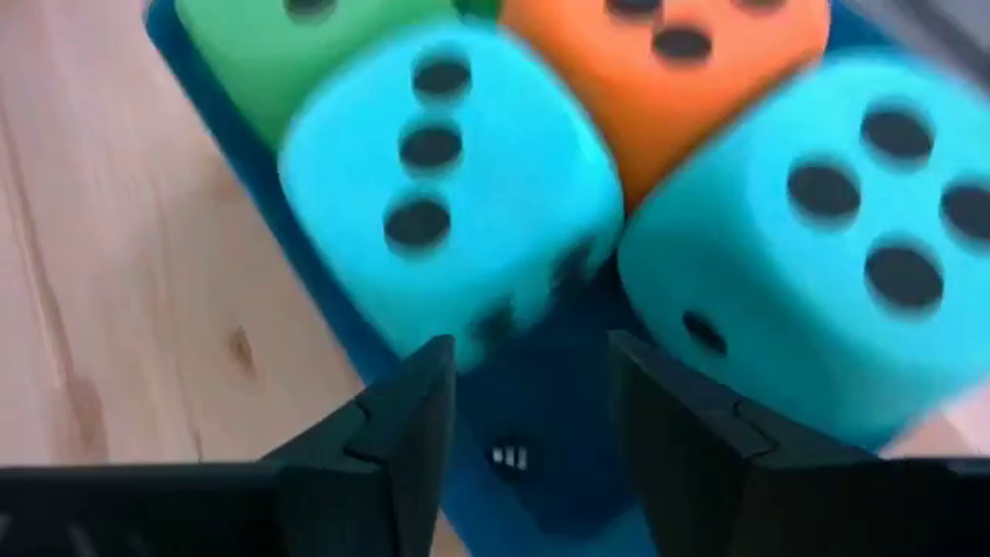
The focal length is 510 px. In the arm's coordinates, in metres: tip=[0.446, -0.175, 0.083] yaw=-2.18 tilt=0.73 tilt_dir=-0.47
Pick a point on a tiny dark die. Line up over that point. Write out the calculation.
Tiny dark die: pixel (511, 455)
Where the gripper would land: (549, 403)
Offset right in the picture ≈ -0.014 m
Offset up in the picture ≈ -0.018 m
Picture right, in the arm's axes = (cos(yaw), sin(yaw)) = (cos(-2.18), sin(-2.18)) = (-0.572, -0.820)
Picture up, in the arm's axes = (-sin(yaw), cos(yaw)) = (0.820, -0.572)
Move = offset right × picture right + offset up × picture up = -0.014 × (-0.572, -0.820) + (-0.018) × (0.820, -0.572) = (-0.007, 0.022) m
New position = tip + move = (0.446, -0.175) + (-0.007, 0.022) = (0.439, -0.153) m
Distance to move = √((-0.007)² + 0.022²) = 0.023 m
Already lined up (within 0.02 m)? 0.023 ≥ 0.02, so no
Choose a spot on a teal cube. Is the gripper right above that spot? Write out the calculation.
Teal cube: pixel (441, 170)
Where the gripper would land: (549, 403)
Offset right in the picture ≈ -0.024 m
Offset up in the picture ≈ 0.049 m
Picture right, in the arm's axes = (cos(yaw), sin(yaw)) = (cos(-2.18), sin(-2.18)) = (-0.572, -0.820)
Picture up, in the arm's axes = (-sin(yaw), cos(yaw)) = (0.820, -0.572)
Move = offset right × picture right + offset up × picture up = -0.024 × (-0.572, -0.820) + 0.049 × (0.820, -0.572) = (0.054, -0.008) m
New position = tip + move = (0.446, -0.175) + (0.054, -0.008) = (0.500, -0.183) m
Distance to move = √(0.054² + (-0.008)²) = 0.055 m
Lined up (within 0.02 m)? 0.055 ≥ 0.02, so no
